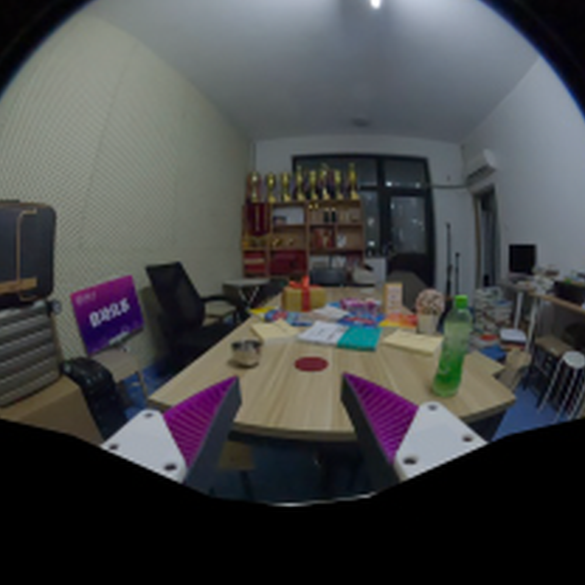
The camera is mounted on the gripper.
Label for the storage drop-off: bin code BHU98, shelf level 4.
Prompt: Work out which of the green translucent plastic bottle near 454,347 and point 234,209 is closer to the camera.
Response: Should be the green translucent plastic bottle near 454,347.

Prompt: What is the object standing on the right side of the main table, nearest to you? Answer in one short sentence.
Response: It is a green plastic bottle.

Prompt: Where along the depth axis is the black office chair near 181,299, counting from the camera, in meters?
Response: 1.77 m or so.

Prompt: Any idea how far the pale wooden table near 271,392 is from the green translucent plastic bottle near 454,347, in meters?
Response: 0.40 m or so.

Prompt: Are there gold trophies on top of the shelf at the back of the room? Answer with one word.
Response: Yes

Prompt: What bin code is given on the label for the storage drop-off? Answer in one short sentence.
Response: The bin code is BHU98.

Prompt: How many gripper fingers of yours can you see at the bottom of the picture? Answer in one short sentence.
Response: You can see two gripper fingers.

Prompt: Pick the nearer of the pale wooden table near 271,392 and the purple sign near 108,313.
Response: It's the pale wooden table.

